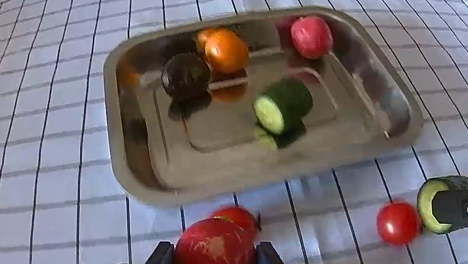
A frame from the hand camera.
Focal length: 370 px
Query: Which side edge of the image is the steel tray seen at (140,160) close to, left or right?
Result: left
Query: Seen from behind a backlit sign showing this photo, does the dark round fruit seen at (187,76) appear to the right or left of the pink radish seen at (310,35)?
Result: right
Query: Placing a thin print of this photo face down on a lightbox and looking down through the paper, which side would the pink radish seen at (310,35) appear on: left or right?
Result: left
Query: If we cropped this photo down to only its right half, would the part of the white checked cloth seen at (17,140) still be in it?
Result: no
